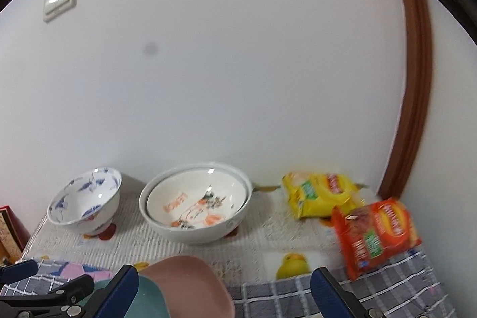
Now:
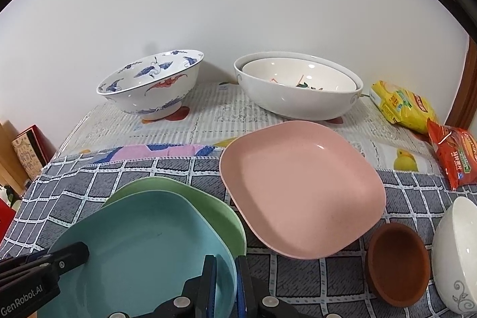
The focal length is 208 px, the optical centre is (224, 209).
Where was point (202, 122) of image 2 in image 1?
[121, 245]
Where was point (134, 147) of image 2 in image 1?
[74, 266]
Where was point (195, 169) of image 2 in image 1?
hidden
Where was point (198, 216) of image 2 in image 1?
out of view
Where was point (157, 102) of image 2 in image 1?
[88, 230]
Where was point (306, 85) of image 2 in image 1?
[212, 195]
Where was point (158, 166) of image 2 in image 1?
hidden
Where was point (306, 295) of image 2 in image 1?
out of view
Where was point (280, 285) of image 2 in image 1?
out of view
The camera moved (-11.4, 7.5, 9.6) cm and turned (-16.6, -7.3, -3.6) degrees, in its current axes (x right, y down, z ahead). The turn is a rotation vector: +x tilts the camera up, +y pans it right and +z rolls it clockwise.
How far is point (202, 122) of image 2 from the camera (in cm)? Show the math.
Same point in image 1: (121, 245)
Lens distortion: too large to triangulate
Depth ≈ 27.7 cm
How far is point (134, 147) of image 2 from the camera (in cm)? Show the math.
Same point in image 1: (74, 266)
Lens distortion: too large to triangulate
Depth ≈ 24.4 cm
